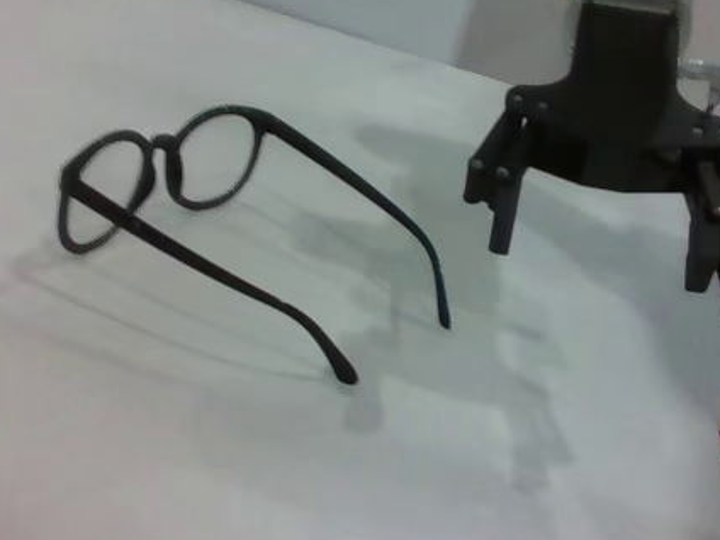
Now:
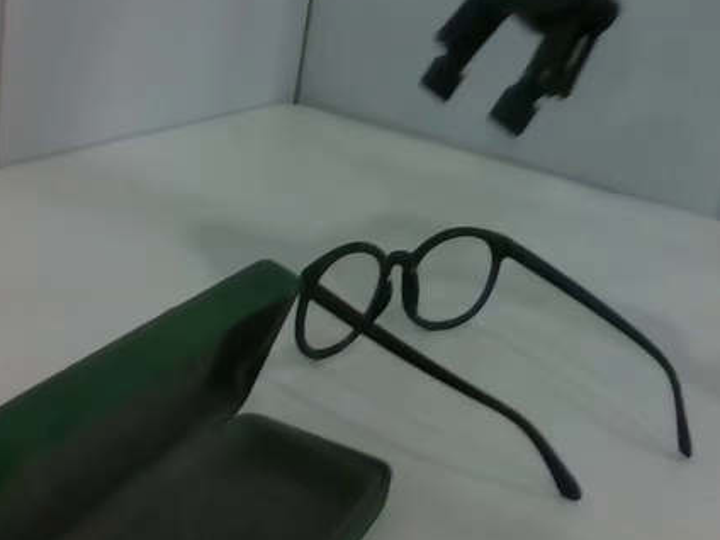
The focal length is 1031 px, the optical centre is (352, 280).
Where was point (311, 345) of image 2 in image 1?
[75, 240]
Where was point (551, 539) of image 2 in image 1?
[334, 429]
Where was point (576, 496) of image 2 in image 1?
[353, 380]
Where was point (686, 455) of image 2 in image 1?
[447, 328]
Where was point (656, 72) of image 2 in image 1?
out of view
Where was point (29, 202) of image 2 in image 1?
out of view
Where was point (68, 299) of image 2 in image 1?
out of view
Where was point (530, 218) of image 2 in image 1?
[280, 72]
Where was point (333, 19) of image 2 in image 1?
out of view
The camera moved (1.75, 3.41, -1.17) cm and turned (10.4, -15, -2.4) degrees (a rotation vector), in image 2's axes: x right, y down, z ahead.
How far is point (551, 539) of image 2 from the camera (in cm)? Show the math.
Same point in image 1: (334, 429)
Lens distortion: small
With the camera's turn undone = (334, 429) rotated by (-10.4, 15, 2.4) degrees = (604, 641)
Disparity in y = 641 − 539 = 102 px
Pixels from centre = 641 − 280 = 361 px
Depth = (focal length × move down − pixels from centre × move ahead) ÷ disparity = (1031 × 3.41 − 361 × (-1.17)) ÷ 102 = (3515.71 − (-422.37)) ÷ 102 = 3938.08 ÷ 102 = 38.6 cm
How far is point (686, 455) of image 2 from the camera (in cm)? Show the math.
Same point in image 1: (447, 328)
Lens distortion: small
With the camera's turn undone = (447, 328) rotated by (-10.4, 15, 2.4) degrees = (733, 540)
Disparity in y = 540 − 455 = 85 px
Pixels from centre = 540 − 280 = 260 px
Depth = (focal length × move down − pixels from centre × move ahead) ÷ disparity = (1031 × 3.41 − 260 × (-1.17)) ÷ 85 = (3515.71 − (-304.2)) ÷ 85 = 3819.91 ÷ 85 = 44.9 cm
